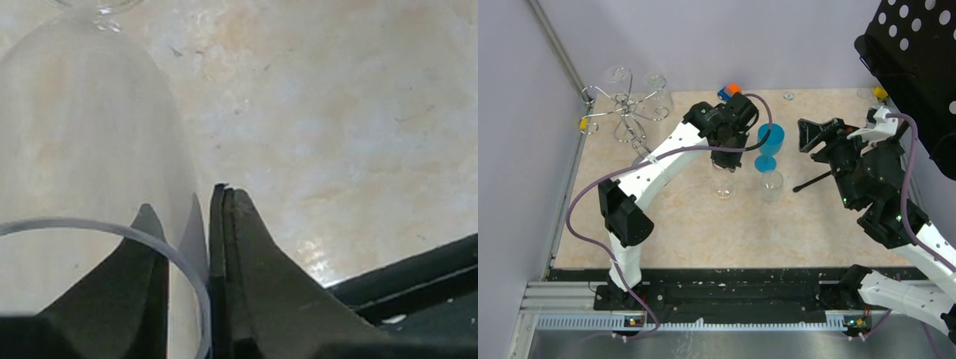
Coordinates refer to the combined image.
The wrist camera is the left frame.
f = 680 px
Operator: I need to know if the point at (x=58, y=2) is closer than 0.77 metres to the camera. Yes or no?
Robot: yes
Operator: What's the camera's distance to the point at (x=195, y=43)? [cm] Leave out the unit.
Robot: 33
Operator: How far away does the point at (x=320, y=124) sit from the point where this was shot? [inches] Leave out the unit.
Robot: 14
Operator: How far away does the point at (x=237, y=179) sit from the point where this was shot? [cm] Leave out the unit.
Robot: 38
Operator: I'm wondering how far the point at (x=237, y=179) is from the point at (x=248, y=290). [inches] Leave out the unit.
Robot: 11
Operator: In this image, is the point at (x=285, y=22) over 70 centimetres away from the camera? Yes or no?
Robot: no
